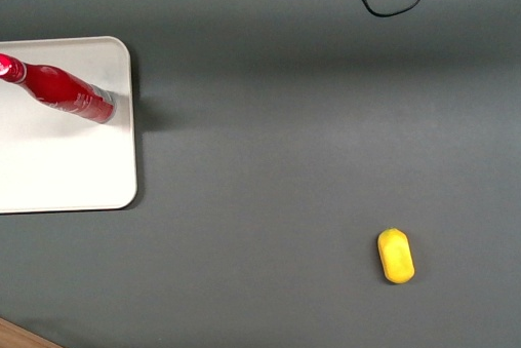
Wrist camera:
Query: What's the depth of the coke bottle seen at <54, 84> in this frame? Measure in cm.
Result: Approx. 48.6 cm.
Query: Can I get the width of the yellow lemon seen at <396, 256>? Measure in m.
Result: Approx. 0.047 m.
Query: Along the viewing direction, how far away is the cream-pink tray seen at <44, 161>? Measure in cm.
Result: Approx. 62.7 cm.
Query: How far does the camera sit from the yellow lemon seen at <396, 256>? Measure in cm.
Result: Approx. 57.2 cm.
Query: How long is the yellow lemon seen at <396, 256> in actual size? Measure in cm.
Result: Approx. 8.5 cm.
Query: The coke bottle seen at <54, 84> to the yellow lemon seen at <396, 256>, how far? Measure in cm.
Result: Approx. 50.0 cm.
